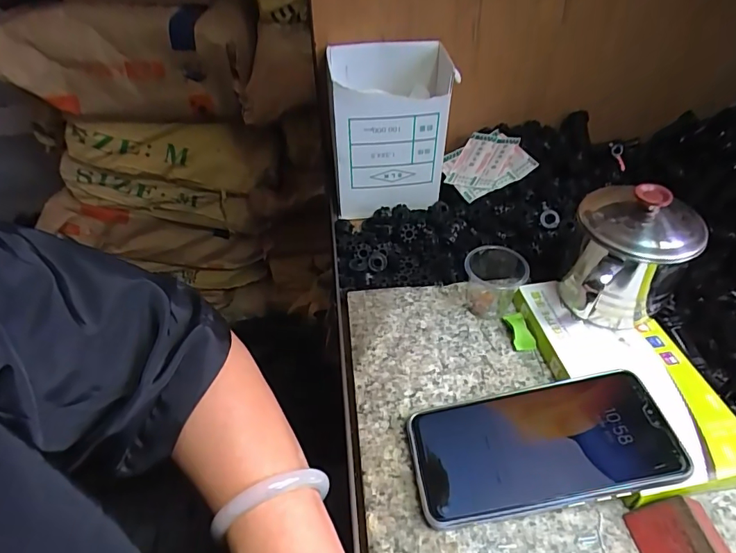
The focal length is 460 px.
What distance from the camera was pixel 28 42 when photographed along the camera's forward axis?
2.641 ft

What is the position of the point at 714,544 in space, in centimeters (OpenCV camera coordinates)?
(18.2, 14.1, 24.0)

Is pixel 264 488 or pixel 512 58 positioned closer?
pixel 264 488

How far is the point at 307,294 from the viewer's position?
4.214ft

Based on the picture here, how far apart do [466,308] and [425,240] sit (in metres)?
0.094

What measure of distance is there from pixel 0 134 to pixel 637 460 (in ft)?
5.941

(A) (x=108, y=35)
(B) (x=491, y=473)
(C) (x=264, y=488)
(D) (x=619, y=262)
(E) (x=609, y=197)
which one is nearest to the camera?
(C) (x=264, y=488)

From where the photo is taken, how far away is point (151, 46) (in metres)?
0.823

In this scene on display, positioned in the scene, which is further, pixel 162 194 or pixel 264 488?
pixel 162 194

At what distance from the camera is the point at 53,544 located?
21.0cm

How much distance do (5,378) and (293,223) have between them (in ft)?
2.911

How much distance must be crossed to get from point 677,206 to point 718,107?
0.374m

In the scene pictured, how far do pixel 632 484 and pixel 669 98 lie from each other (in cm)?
49.9

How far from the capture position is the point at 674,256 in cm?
30.2

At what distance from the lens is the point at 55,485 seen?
21.4 cm

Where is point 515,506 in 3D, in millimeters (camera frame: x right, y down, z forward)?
(86, 133, 264)

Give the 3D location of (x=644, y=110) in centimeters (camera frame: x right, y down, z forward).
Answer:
(34.2, -20.6, 56.4)

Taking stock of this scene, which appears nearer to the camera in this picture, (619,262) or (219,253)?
(619,262)

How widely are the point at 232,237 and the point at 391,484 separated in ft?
3.476

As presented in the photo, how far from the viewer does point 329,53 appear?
0.446m

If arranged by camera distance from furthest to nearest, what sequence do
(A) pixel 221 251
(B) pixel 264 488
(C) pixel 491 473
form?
1. (A) pixel 221 251
2. (C) pixel 491 473
3. (B) pixel 264 488

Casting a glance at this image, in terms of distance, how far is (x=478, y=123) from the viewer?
0.532m

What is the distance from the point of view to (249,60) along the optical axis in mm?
826
